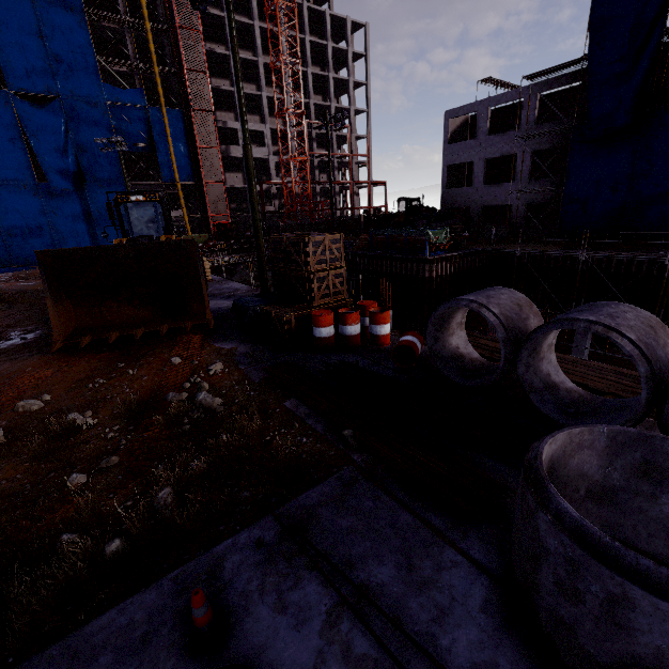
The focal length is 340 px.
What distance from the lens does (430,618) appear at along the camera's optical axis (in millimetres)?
2877

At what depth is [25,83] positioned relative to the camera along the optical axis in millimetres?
32678

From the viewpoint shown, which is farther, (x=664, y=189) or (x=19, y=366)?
(x=664, y=189)

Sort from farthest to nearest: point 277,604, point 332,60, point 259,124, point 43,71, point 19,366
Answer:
point 332,60
point 259,124
point 43,71
point 19,366
point 277,604

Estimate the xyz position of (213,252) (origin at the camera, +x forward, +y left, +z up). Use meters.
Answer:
(41.09, 14.66, 9.89)

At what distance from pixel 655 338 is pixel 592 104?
87.4 feet

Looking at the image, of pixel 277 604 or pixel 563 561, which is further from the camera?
pixel 277 604

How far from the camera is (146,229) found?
1384 centimetres

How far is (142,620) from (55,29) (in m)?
50.9

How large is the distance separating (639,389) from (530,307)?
261cm

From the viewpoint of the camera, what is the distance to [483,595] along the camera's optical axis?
3020 mm

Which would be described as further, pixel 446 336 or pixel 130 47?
pixel 130 47

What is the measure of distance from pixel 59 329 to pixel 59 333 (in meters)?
0.13

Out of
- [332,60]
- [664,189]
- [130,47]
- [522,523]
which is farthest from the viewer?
[332,60]

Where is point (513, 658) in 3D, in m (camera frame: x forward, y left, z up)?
(2.59, -1.34, -2.44)

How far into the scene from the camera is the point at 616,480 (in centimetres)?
324

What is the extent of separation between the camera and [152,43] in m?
37.3

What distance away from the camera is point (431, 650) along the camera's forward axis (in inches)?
105

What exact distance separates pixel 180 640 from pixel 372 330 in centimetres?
667

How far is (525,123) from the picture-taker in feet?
90.4

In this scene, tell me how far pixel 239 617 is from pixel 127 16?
55248mm

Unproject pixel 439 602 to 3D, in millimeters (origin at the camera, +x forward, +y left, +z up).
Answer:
(2989, -911, -2321)

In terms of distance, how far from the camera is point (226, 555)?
352 cm
